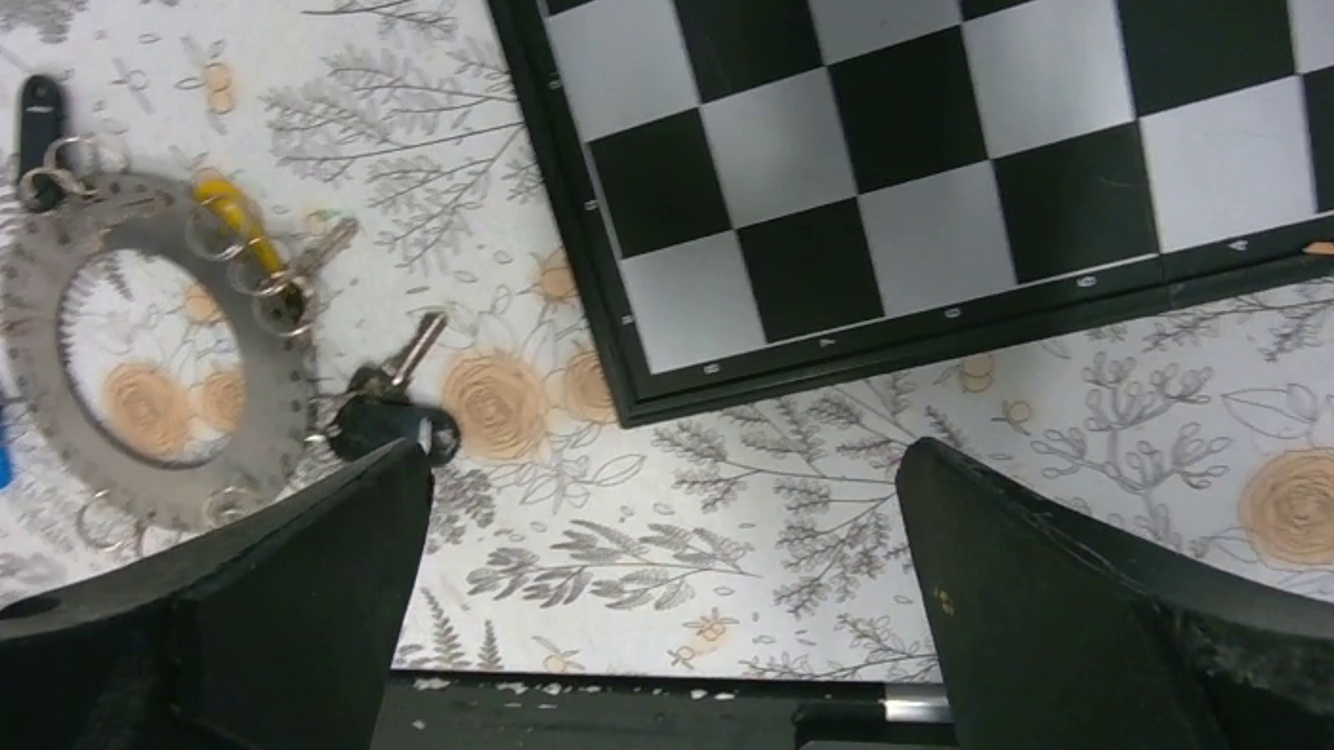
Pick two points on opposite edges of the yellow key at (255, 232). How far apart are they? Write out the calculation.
Actual span ~ 3.9 cm
Endpoints: (206, 182), (283, 261)
Span in the image = sqrt((283 - 206)**2 + (261 - 182)**2) = 110 px
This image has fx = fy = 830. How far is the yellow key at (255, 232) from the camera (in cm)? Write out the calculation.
Depth = focal length * actual span / span in the image = 830 * 3.9 / 110 = 29.4 cm
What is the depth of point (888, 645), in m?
0.286
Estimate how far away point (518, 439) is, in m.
0.293
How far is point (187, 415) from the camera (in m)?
0.319
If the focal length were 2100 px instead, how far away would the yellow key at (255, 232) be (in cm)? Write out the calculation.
Depth = focal length * actual span / span in the image = 2100 * 3.9 / 110 = 74.5 cm
